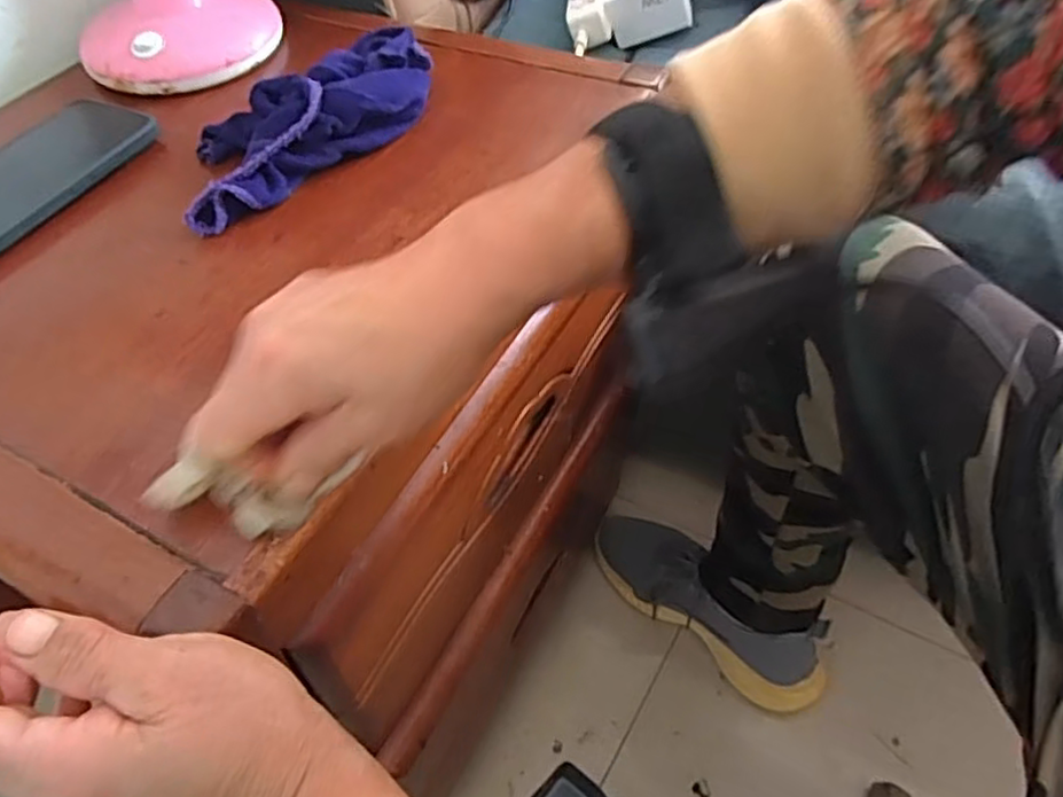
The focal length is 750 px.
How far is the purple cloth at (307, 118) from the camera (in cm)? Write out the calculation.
Opposite edges: (187, 208), (430, 74)
Physical size ≈ 16.9 cm
Apparent size = √((430 - 187)² + (208 - 74)²) = 277 px
Distance = focal length × physical size / apparent size = 750 × 16.9 / 277 = 45.8 cm
